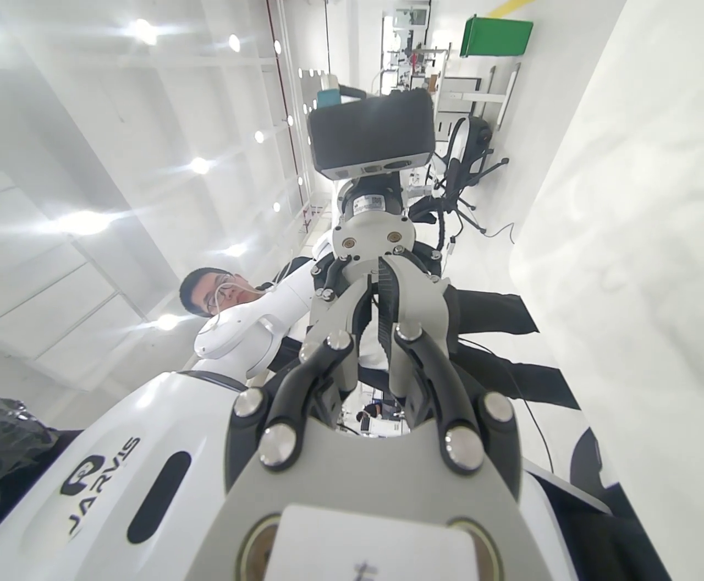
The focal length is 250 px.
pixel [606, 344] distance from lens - 284 millimetres.
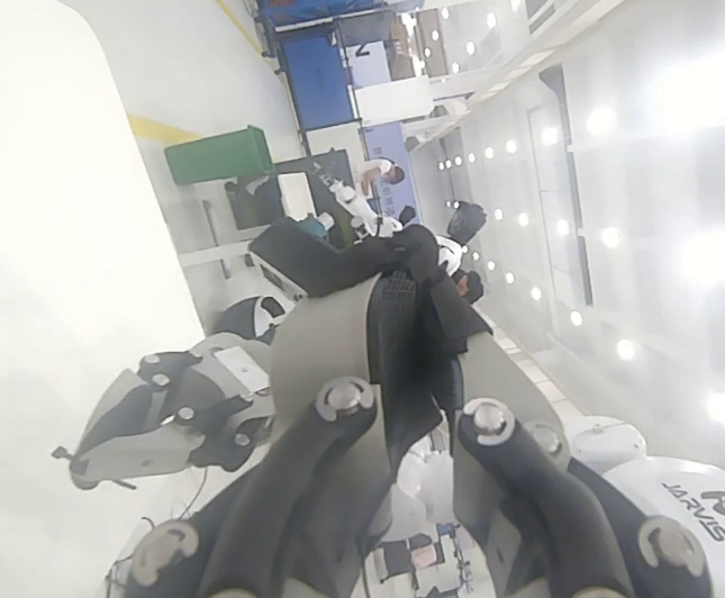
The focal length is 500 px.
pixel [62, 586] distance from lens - 474 millimetres.
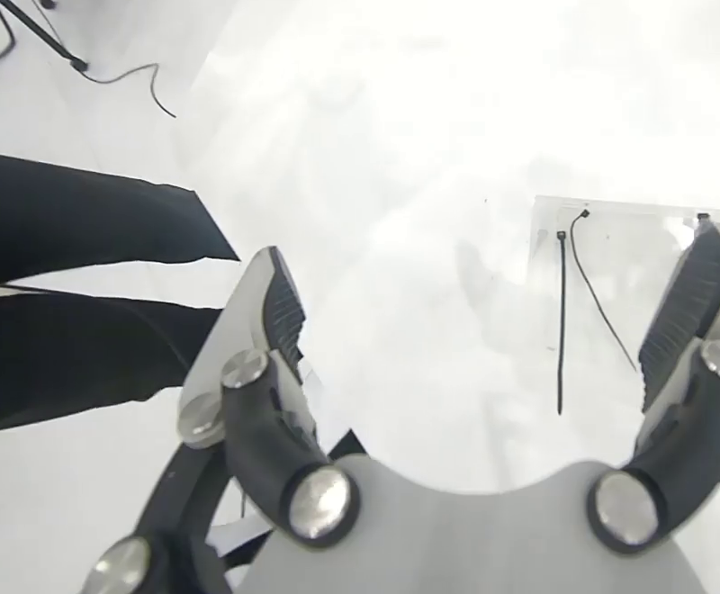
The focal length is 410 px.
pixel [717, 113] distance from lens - 149 millimetres.
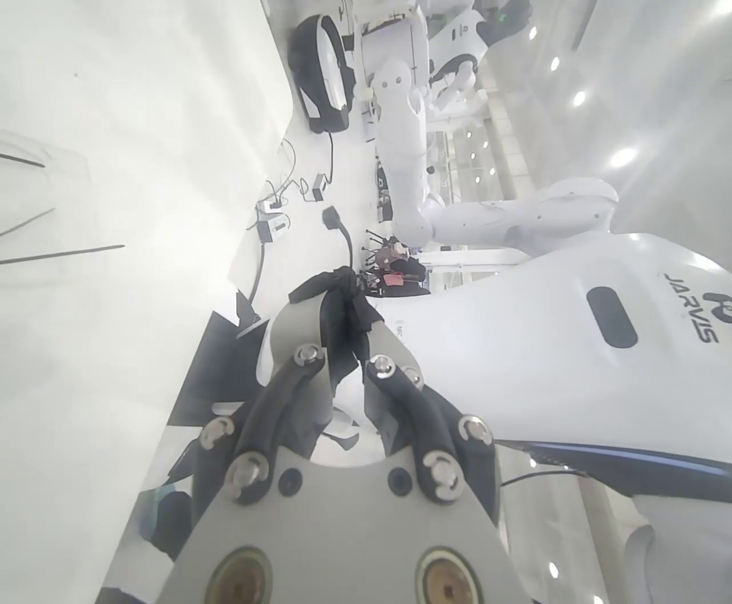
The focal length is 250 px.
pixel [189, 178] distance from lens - 328 millimetres.
